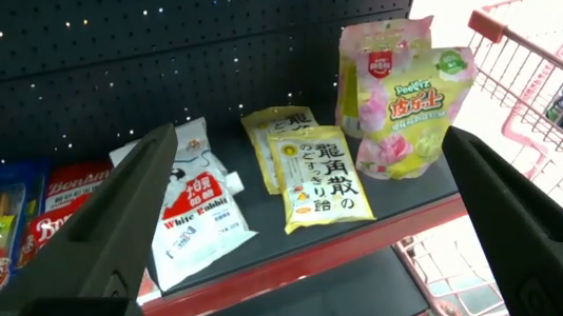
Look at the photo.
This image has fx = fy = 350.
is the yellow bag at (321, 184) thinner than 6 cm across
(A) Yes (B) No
(B) No
